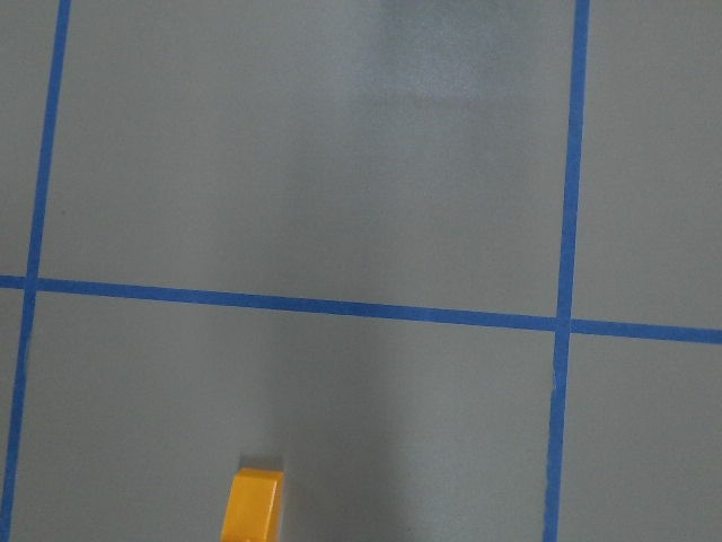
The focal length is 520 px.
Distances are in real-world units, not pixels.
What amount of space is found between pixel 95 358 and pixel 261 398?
0.132 meters

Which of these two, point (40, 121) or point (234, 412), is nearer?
point (234, 412)

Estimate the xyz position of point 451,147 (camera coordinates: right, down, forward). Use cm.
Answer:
(6.5, -8.9, 38.0)

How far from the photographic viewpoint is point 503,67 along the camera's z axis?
38.0 cm

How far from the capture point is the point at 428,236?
1.243ft

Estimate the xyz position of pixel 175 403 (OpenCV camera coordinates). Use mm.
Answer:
(-139, 100, 389)

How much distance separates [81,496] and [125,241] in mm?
195

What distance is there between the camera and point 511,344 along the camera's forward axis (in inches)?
14.57

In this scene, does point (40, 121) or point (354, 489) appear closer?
point (354, 489)

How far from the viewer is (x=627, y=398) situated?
0.361m

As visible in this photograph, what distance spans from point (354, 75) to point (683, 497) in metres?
0.377

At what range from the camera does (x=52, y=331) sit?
0.400 m

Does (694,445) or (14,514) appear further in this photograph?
(14,514)

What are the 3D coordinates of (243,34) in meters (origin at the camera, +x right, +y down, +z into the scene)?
(-0.091, -0.179, 0.399)

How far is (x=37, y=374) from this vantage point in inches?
15.72

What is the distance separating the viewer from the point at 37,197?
0.406 meters

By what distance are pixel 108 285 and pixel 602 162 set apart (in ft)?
1.233

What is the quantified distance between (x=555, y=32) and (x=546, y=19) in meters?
0.011

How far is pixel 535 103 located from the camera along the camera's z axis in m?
0.377

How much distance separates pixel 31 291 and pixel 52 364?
5.9 cm

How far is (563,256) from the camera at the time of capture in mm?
370
